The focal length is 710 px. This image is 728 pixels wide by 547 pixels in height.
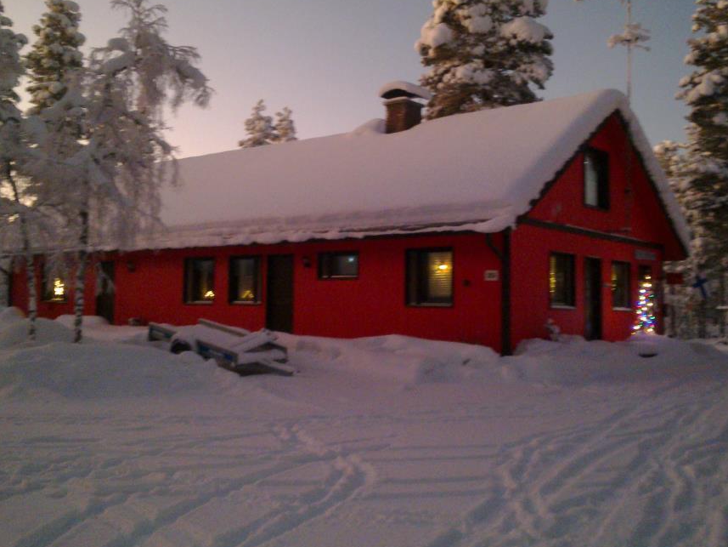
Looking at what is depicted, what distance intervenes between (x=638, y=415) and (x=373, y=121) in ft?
45.9

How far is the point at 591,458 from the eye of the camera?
270 inches

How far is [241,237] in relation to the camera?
1656 centimetres

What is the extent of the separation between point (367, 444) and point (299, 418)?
1.55m

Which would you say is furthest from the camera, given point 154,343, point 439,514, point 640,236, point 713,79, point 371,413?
point 713,79

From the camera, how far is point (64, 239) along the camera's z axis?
12.4m

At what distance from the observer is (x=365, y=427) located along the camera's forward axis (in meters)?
8.06

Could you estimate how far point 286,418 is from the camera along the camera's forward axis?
8533 millimetres

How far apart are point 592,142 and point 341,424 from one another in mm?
11945

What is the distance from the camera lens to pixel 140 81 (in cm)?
1234

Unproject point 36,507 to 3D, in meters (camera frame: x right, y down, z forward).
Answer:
(-2.29, 1.63, 4.92)

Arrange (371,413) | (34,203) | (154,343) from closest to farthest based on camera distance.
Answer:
(371,413) → (34,203) → (154,343)

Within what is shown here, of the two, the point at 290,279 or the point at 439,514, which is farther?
the point at 290,279

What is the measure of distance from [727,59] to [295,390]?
946 inches

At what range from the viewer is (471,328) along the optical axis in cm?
1419

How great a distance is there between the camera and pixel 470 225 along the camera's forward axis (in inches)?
518

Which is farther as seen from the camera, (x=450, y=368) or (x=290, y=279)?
(x=290, y=279)

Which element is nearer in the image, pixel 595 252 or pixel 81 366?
pixel 81 366

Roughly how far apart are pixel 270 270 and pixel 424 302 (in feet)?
13.9

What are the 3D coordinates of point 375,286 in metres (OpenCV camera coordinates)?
(0.24, 0.28, 15.39)

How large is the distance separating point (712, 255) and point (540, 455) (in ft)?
85.1

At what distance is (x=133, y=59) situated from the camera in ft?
40.0

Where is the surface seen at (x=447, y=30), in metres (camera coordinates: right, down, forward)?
(3.47, -10.15, 29.52)
